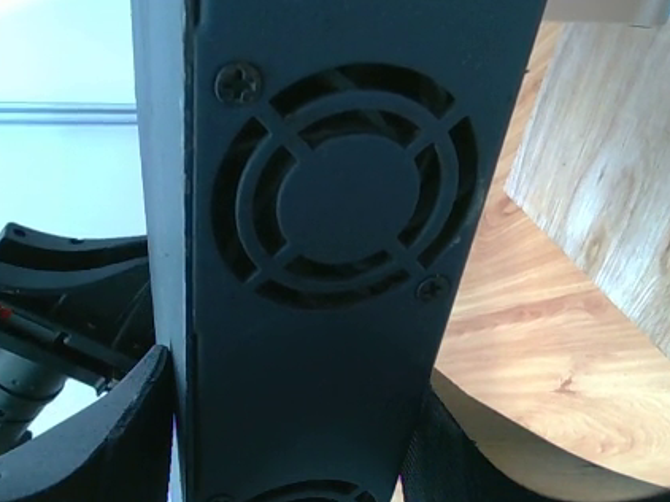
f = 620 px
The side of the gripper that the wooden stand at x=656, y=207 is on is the right.
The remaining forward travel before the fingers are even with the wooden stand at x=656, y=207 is 18.8 centimeters.
